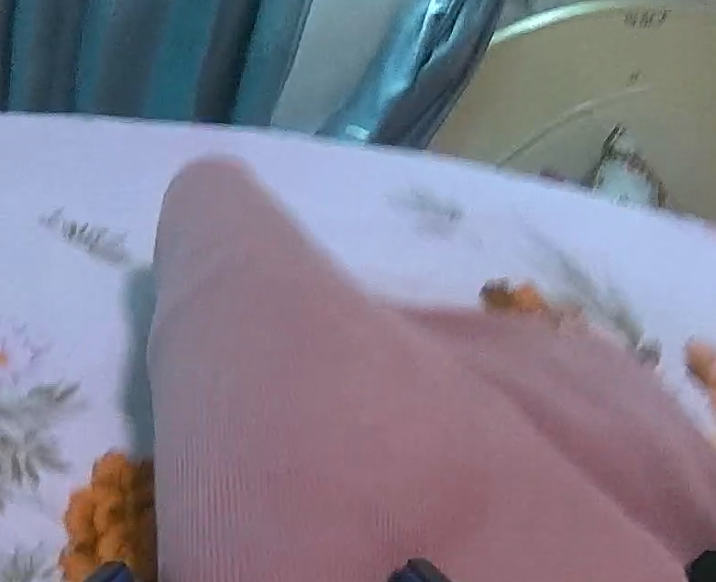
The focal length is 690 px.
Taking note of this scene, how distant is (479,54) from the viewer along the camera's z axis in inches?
51.07

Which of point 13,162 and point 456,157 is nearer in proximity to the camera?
point 13,162

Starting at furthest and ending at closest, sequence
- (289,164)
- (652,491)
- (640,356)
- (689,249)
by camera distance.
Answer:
1. (689,249)
2. (289,164)
3. (640,356)
4. (652,491)

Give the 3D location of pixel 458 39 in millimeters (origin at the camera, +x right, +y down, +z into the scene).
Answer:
(203, -493, 1259)

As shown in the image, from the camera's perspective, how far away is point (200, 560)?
13.9 cm

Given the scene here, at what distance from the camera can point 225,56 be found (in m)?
1.183

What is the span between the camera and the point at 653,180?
151.0 cm

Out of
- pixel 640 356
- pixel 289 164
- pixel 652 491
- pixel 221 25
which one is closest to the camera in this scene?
pixel 652 491

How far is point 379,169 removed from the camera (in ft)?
1.637

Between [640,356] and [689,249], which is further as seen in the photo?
[689,249]

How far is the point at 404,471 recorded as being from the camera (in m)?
0.171

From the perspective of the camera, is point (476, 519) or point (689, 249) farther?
point (689, 249)

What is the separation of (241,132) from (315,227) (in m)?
0.143

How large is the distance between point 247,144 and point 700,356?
1.151ft

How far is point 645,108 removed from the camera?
1498mm

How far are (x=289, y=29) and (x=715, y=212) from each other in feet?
4.063

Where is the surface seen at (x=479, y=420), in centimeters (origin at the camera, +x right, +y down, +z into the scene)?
(3.7, 3.8, 20.4)

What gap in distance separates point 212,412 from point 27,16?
115.2cm

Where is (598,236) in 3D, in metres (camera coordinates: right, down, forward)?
(0.202, -0.052, 0.550)

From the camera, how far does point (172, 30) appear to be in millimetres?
1156

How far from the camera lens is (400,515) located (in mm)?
160

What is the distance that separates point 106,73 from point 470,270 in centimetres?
98.6

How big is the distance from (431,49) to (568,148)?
44.0 cm
